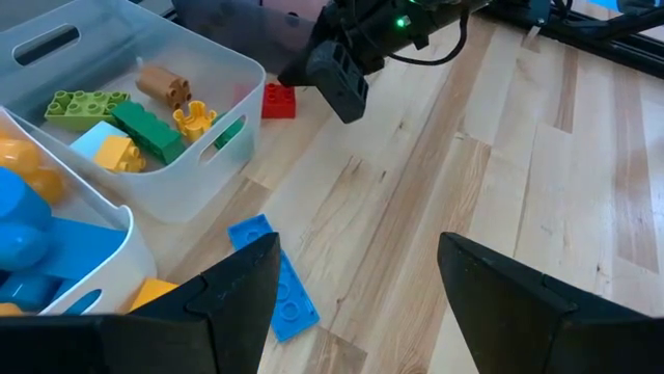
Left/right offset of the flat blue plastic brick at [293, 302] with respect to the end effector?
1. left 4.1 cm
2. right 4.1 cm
1
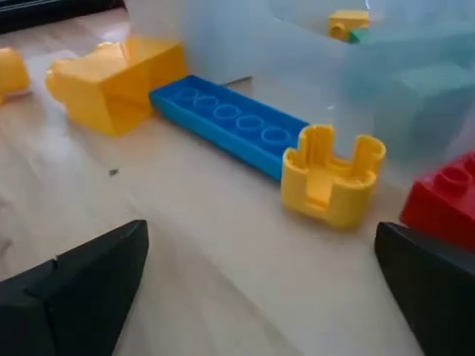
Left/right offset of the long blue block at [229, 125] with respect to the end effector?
Left 1.3 cm
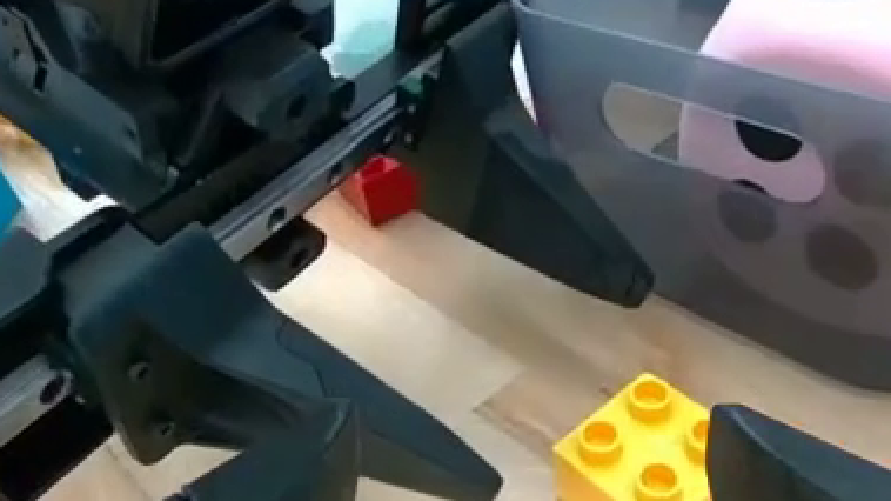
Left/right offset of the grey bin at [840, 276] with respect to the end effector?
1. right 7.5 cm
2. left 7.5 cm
1
